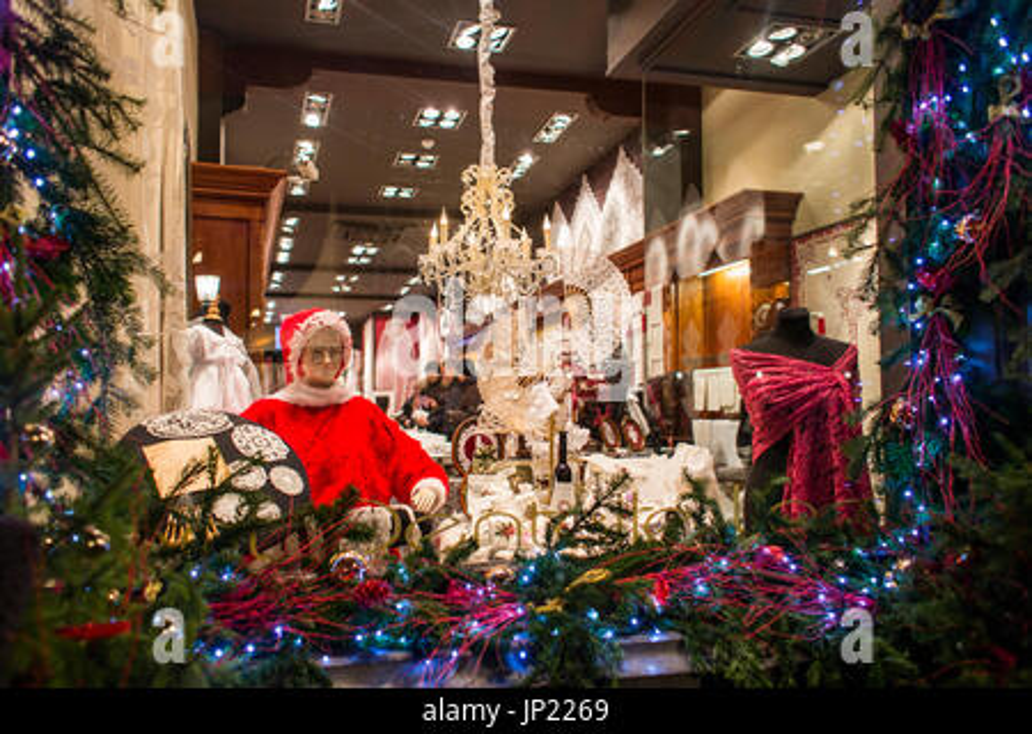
Depth to the santa hat, please.
(1) 11.9 feet (2) 7.2 feet
(1)
Depth to the mannequin in red coat at pixel (342, 423), please.
(1) 20.5 feet (2) 11.8 feet (3) 35.5 feet (4) 6.8 feet
(2)
Depth to the point at (794, 21), please.
(1) 16.5 feet (2) 29.9 feet
(1)
Depth to the point at (88, 384), please.
(1) 7.7 feet (2) 4.6 feet
(1)
